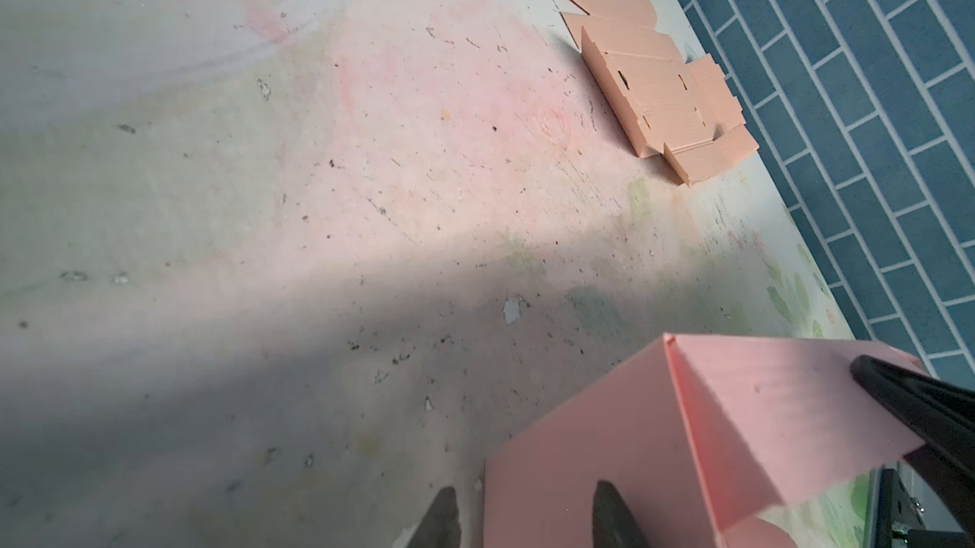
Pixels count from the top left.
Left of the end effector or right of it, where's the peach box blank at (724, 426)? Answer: right
